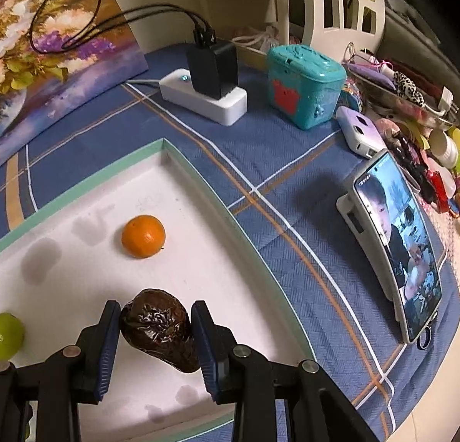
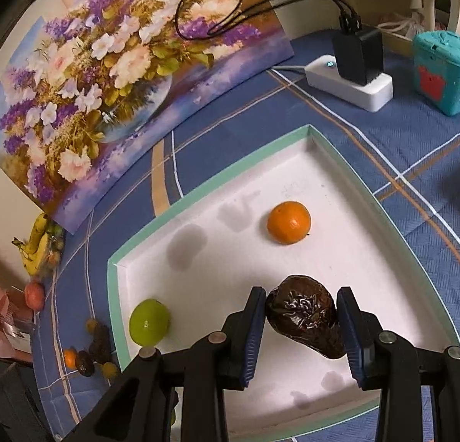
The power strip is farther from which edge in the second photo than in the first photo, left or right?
Left
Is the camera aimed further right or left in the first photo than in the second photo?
Right
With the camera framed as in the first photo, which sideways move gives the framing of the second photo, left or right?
Left
